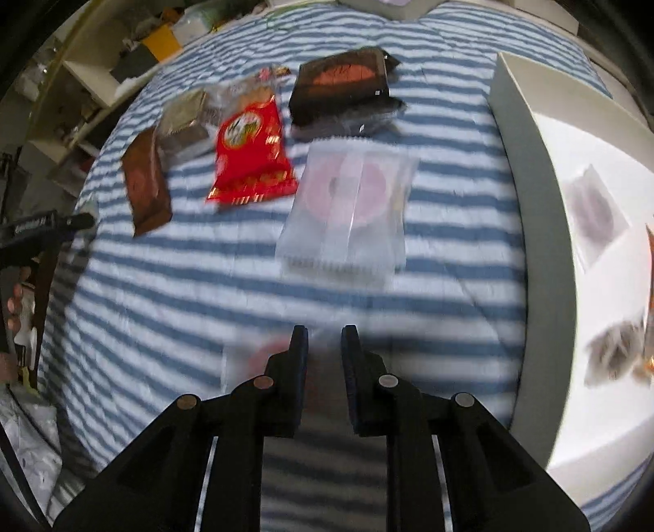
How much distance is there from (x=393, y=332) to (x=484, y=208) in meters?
0.084

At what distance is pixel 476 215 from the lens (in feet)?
0.382

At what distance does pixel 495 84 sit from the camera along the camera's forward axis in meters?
0.105

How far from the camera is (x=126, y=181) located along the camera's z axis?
0.524 ft

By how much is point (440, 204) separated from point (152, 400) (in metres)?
0.223

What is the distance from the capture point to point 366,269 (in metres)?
0.117

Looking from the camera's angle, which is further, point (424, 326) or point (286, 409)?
point (424, 326)

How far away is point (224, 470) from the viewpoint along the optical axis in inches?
1.56

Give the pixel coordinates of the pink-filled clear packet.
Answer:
(348,208)

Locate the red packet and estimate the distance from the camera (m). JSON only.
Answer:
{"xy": [251, 160], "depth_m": 0.134}

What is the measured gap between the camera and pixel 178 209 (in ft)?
0.539

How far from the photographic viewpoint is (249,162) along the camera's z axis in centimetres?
13.4

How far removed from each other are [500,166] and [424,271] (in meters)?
0.086

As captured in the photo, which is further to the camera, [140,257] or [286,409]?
[140,257]

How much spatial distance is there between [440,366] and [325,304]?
6.5cm

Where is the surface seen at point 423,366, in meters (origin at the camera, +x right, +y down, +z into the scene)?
(0.048, 0.046, 0.107)

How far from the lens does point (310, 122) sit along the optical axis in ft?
0.452

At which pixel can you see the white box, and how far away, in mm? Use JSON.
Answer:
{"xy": [527, 172], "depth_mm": 92}

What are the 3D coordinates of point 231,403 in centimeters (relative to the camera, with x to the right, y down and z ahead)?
(-2.7, 3.9, 6.3)
